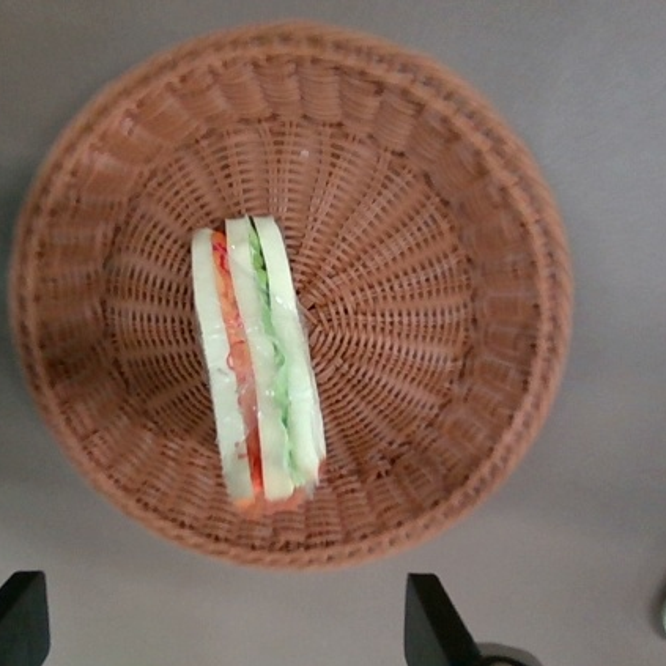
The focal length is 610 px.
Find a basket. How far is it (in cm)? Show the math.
Position in the image: (460, 205)
Endpoints: (46, 420), (538, 174)
Size in pixels = √((538 − 46)² + (420 − 174)²) = 550 px
Physical size ≈ 28.8 cm
Distance = focal length × physical size ÷ size in pixels = 610 × 28.8 ÷ 550 = 31.9 cm
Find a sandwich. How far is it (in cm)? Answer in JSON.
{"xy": [257, 369], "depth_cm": 28.4}
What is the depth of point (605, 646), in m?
0.441
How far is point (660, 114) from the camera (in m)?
0.316
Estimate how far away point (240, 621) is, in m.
0.462
